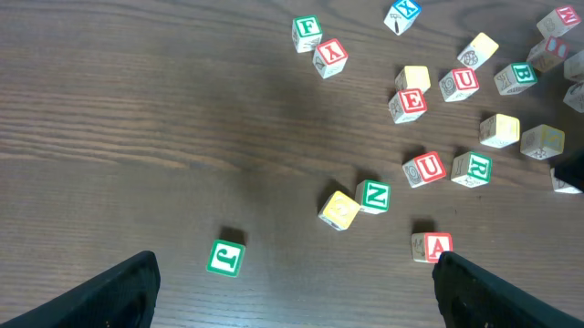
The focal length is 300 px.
How far does the hand have to reach forward to get level with the cube seen at (225,259)? Answer in a sentence.
For the fingertips to be even with the cube seen at (225,259), the arm must advance 14.5 centimeters.
Do you know how far the fingertips are from the yellow block seen at (341,208)? Reply in plain English.
Distance from the fingertips to the yellow block seen at (341,208): 21.9 centimeters.
Left or right: where is the cube seen at (225,259) relative to the jaws? Answer in a sentence.
Relative to my fingers, the cube seen at (225,259) is on my left.
